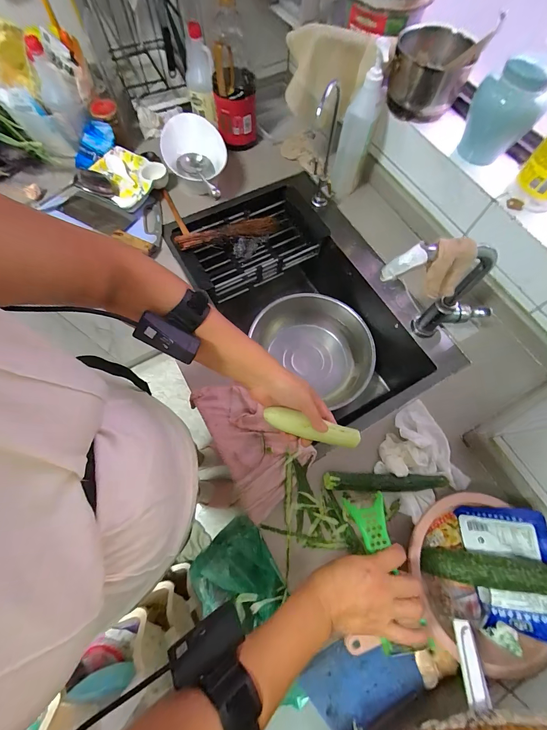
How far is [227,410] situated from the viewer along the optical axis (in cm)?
57.8

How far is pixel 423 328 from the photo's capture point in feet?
2.134

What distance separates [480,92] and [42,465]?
872mm

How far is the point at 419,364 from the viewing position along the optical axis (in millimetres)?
748

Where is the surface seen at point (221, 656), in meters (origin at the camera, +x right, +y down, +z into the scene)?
(-0.050, 0.276, 0.280)

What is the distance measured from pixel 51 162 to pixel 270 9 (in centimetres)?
65.6

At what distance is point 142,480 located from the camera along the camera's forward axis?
12.16 inches

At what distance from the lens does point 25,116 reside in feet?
2.348

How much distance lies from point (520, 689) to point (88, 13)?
1.575m

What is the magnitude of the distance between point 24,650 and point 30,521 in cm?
7.1

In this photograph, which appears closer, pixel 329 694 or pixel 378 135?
pixel 329 694

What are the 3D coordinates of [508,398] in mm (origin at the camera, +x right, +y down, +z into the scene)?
(505, 72, 633)

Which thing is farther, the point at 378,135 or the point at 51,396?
the point at 378,135

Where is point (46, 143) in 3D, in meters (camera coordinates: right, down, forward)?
(-0.596, -0.582, 0.775)

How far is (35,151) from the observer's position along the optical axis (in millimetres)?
725

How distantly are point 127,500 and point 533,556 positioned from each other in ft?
1.807

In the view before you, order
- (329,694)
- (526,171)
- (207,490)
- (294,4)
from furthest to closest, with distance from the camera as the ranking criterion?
(207,490) > (294,4) > (526,171) > (329,694)

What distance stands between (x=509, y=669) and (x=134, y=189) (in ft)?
3.703

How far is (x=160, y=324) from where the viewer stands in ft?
1.075

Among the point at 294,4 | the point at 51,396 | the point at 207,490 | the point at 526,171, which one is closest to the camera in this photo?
the point at 51,396

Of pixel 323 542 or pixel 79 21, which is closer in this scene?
pixel 323 542

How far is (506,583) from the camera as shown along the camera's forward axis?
40.4 cm

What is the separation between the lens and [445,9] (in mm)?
661
